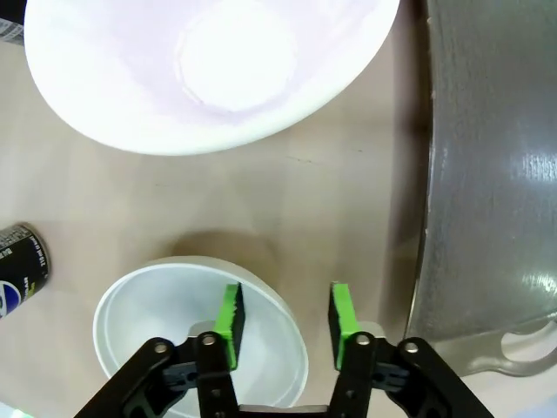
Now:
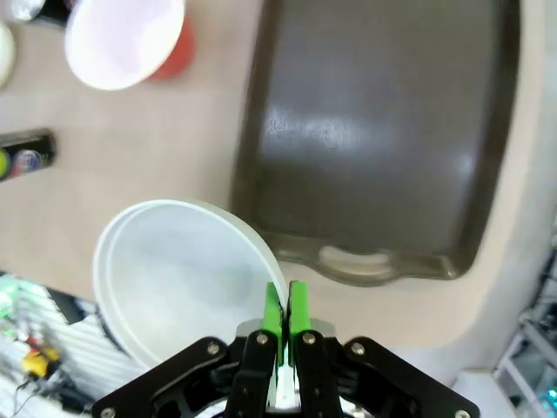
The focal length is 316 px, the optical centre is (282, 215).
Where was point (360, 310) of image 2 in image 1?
[520, 386]
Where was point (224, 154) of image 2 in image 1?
[378, 241]
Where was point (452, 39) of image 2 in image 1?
out of view
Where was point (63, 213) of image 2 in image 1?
[84, 359]
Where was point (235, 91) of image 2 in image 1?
[388, 126]
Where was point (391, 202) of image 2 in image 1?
out of view
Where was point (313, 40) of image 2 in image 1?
[487, 38]
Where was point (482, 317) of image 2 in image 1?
hidden
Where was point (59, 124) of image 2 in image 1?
[43, 216]
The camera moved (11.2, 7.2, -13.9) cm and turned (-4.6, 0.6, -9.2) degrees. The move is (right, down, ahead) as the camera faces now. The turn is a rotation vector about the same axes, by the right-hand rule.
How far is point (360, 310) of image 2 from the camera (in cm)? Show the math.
Match in image 1: (520, 386)
Lens distortion: too large to triangulate
Depth by eye ≈ 37.6 cm
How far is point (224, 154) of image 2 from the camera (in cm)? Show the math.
Match in image 1: (378, 241)
Lens distortion: small
With the camera's turn undone = (378, 241) rotated by (4.6, -0.6, 9.2) degrees = (371, 230)
Disparity in x = 371 - 224 = 147 px
Pixels from centre = 371 - 282 = 89 px
Depth = (focal length · move right - pixels from centre · move ahead) / disparity = (316 · 11.2 - 89 · (-13.9)) / 147 = (3539.2 - (-1237.1)) / 147 = 4776.3 / 147 = 32.5 cm
